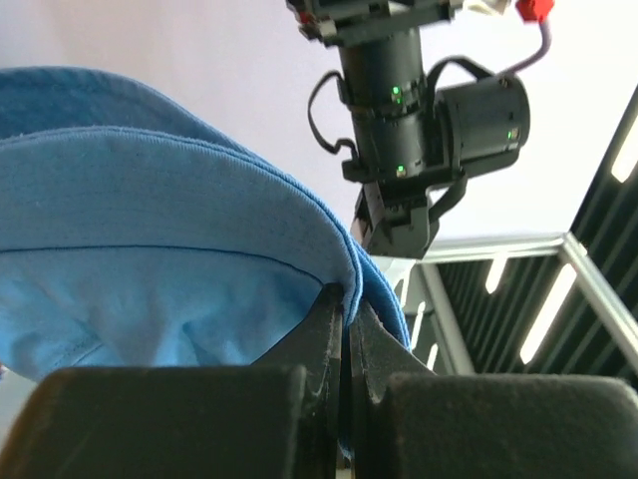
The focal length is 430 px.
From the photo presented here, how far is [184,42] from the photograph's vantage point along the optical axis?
1.939ft

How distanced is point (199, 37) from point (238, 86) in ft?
0.263

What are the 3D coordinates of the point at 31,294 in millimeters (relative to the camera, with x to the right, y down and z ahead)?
(-103, 20, 160)

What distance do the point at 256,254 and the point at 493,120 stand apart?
0.773 ft

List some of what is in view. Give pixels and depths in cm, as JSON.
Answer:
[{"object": "brim", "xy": [117, 230], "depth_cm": 14.4}]

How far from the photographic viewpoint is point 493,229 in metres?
0.835

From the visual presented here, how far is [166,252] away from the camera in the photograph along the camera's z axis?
5.77 inches

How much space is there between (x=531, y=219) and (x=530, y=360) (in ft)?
9.421

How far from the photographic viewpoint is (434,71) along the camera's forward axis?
30.1 cm

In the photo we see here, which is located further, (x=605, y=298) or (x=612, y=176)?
(x=612, y=176)

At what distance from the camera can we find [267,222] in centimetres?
12.8

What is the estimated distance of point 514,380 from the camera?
0.109 feet

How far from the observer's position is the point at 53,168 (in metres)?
0.127

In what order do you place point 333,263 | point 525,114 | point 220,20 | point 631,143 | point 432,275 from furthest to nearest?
point 432,275 → point 631,143 → point 220,20 → point 525,114 → point 333,263

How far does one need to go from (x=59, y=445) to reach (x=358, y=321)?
8.1 centimetres

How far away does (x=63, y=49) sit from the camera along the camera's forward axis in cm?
58.8

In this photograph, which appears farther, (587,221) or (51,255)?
(587,221)

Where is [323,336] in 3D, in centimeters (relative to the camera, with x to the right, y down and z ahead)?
(0.1, 2.2, 9.7)
